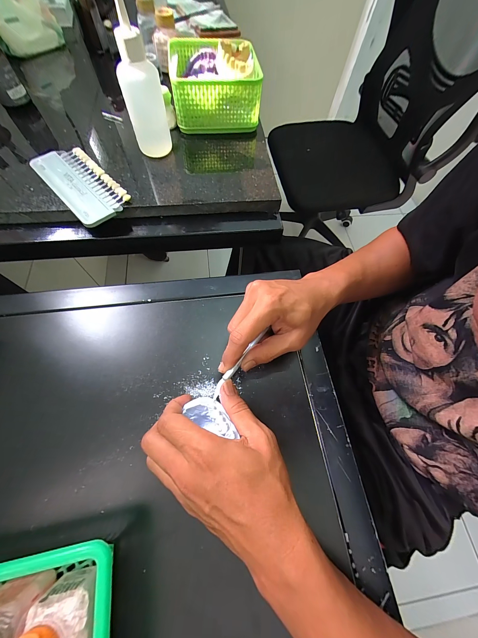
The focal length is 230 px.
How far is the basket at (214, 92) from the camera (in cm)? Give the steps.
Endpoints: (215, 38), (215, 134)
Physical size: about 15.0 cm
Apparent size = 134 - 38 = 96 px
Distance from the camera = focal length * physical size / apparent size = 230 * 15.0 / 96 = 35.9 cm
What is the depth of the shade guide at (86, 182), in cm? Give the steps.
Endpoints: (52, 151), (113, 217)
Physical size: about 11.7 cm
Apparent size = sqrt((113 - 52)^2 + (217 - 151)^2) = 90 px
Distance from the camera = focal length * physical size / apparent size = 230 * 11.7 / 90 = 29.9 cm
